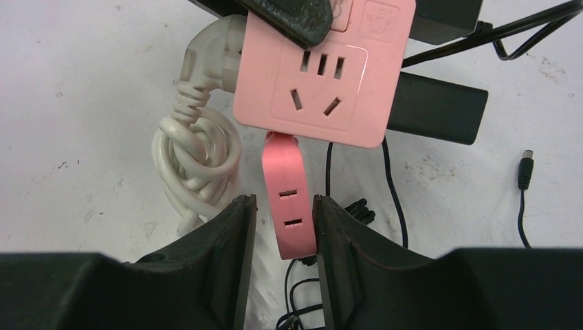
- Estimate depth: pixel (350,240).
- 8.5 centimeters
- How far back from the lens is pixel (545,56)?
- 25.8 centimeters
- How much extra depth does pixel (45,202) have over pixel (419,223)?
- 4.2 centimeters
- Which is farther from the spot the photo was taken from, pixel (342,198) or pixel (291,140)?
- pixel (342,198)
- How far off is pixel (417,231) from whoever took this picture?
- 22.2 centimeters
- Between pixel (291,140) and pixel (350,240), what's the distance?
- 5.2 centimeters
